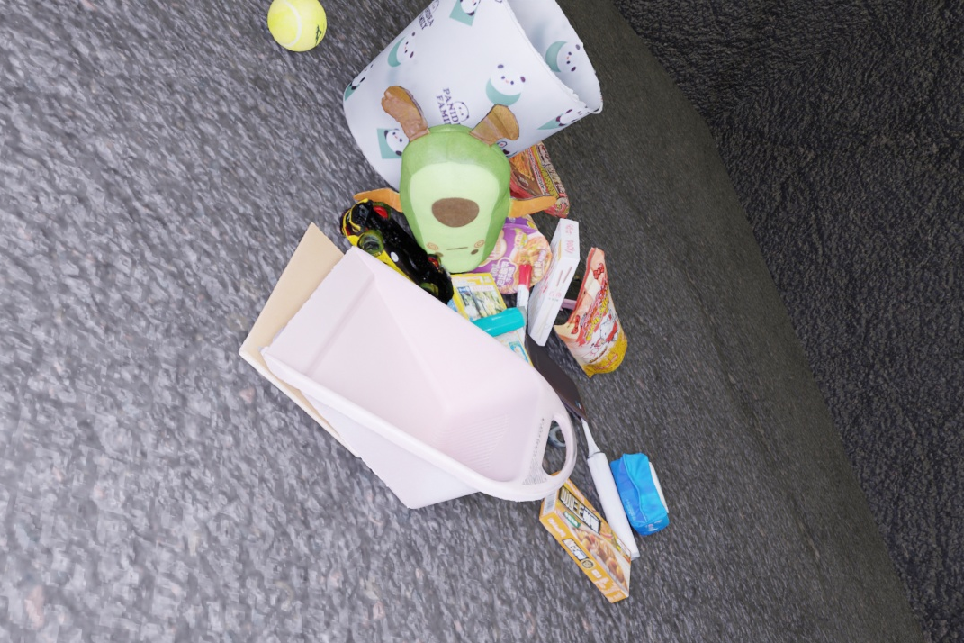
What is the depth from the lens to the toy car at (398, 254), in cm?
90.8
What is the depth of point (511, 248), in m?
1.039
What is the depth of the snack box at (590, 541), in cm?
97.8
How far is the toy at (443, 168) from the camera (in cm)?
91.4
